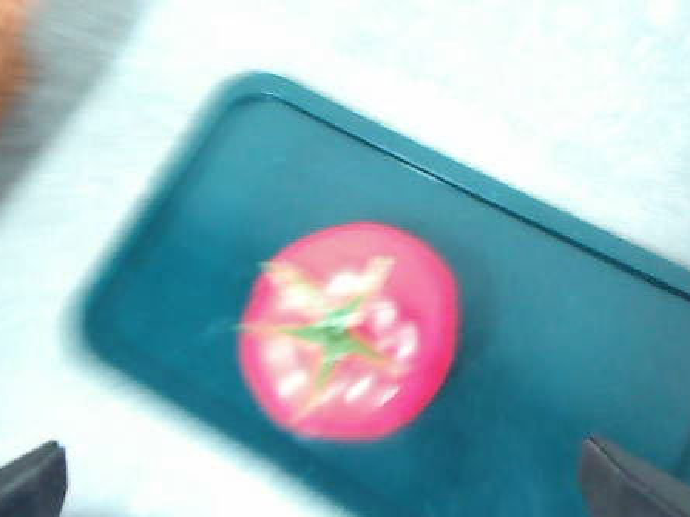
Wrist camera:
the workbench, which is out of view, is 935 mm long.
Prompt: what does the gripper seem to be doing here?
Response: reaching for or placing a tomato

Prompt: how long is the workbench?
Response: the workbench is 935 mm long.

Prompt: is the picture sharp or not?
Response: no, it's quite blurry

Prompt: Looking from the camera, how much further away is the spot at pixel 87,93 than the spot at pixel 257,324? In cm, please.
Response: 10.1 cm

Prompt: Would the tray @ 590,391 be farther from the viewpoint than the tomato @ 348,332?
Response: yes

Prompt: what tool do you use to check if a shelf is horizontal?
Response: a spirit level

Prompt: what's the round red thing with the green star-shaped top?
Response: it looks like a tomato.

